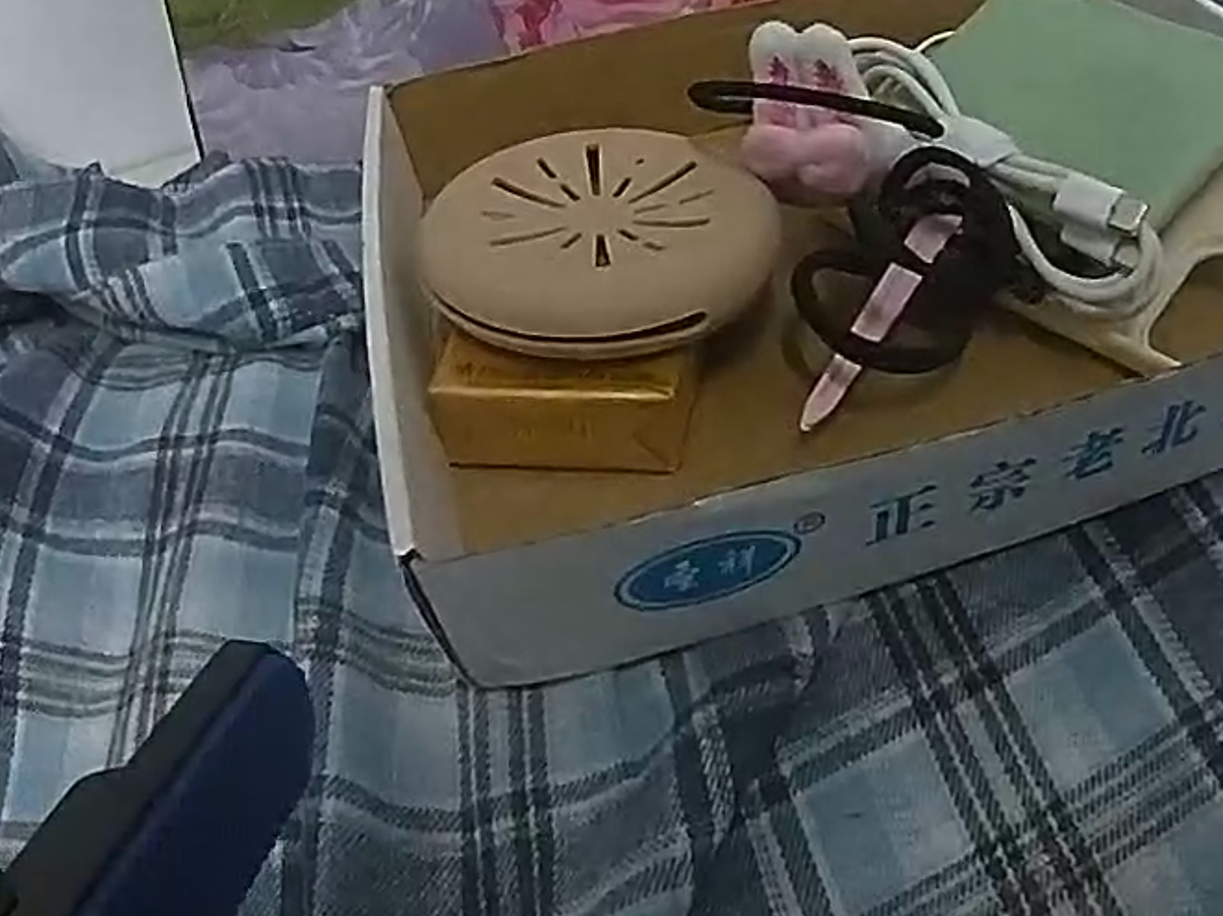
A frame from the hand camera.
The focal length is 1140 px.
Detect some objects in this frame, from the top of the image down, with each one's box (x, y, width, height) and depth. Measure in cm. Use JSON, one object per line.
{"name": "white charging cable", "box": [796, 26, 366, 290], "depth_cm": 24.1}
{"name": "brown round case", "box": [418, 128, 363, 231], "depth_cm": 24.0}
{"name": "gold small box", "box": [427, 326, 274, 148], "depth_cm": 22.7}

